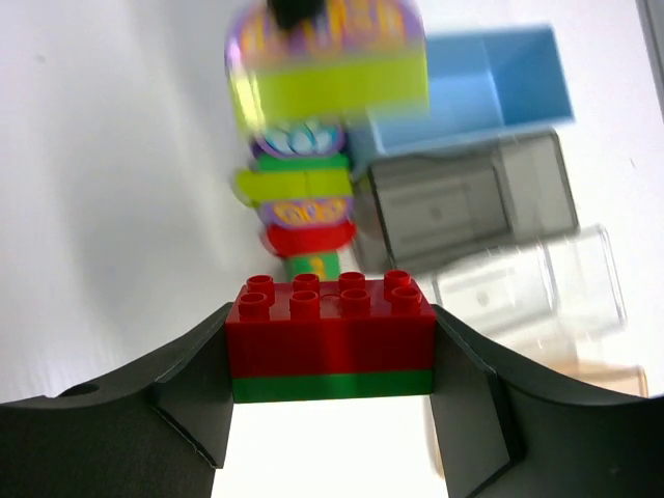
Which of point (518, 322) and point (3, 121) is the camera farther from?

Point (518, 322).

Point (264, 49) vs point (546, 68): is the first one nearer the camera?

Yep.

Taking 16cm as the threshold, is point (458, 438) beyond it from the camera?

Nope.

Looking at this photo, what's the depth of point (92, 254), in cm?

26.2cm.

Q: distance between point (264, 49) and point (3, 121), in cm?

22.6cm.

